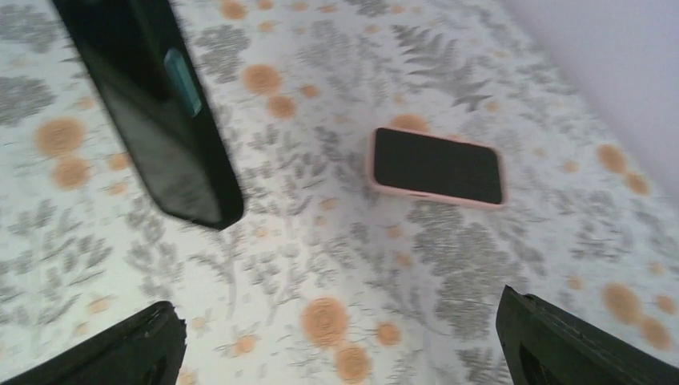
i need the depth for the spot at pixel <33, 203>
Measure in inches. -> Depth: 11.2 in.
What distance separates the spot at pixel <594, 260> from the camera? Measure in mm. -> The spot at pixel <594, 260> sits about 362 mm away.
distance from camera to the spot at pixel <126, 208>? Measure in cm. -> The camera is 29.6 cm from the spot at pixel <126, 208>.
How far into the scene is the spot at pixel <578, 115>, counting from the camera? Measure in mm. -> Looks like 443 mm.
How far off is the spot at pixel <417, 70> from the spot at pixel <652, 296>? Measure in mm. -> I'd say 355 mm.
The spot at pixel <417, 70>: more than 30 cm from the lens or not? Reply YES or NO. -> YES
